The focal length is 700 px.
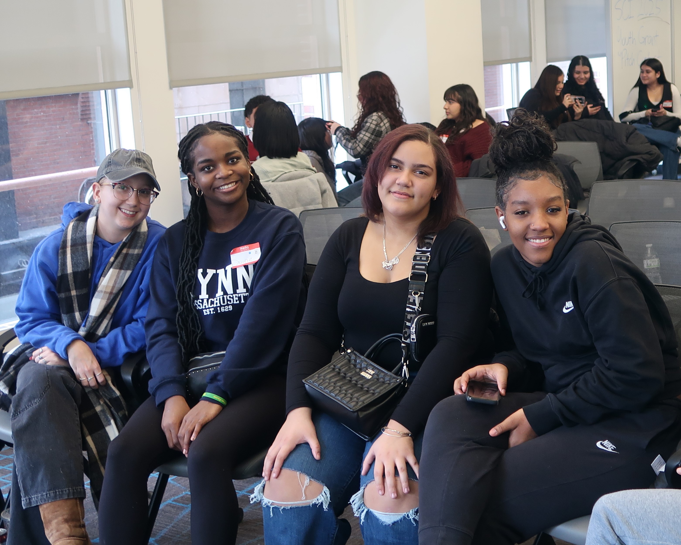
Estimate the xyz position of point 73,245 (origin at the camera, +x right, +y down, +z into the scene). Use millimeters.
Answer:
(-887, -88, 2344)

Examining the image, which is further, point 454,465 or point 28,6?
point 28,6

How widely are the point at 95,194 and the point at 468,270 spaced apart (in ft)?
4.35

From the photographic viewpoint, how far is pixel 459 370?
1869 mm

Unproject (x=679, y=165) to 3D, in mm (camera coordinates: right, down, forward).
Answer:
(3971, -1250, 8258)

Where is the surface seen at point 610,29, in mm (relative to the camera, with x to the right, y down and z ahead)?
(3186, -2876, 8328)

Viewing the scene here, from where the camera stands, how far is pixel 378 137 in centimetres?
488

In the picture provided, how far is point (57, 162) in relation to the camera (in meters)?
3.92

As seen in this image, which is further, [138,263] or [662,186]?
[662,186]

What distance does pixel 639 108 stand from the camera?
25.6 feet

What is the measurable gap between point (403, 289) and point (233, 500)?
28.3 inches

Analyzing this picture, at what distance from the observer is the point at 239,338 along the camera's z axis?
210 centimetres

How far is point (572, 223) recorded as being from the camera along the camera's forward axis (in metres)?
1.78

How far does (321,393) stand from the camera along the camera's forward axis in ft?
5.99

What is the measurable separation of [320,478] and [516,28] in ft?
22.1

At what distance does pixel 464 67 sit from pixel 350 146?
161 cm

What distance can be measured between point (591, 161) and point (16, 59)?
3.31 metres

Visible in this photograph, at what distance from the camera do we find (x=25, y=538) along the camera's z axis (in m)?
2.04

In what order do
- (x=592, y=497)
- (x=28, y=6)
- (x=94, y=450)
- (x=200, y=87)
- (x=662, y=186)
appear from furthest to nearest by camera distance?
1. (x=200, y=87)
2. (x=28, y=6)
3. (x=662, y=186)
4. (x=94, y=450)
5. (x=592, y=497)

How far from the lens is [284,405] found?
2.06 metres

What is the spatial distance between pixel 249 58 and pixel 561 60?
15.3 feet

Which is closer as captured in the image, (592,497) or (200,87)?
(592,497)

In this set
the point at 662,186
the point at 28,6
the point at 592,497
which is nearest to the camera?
the point at 592,497
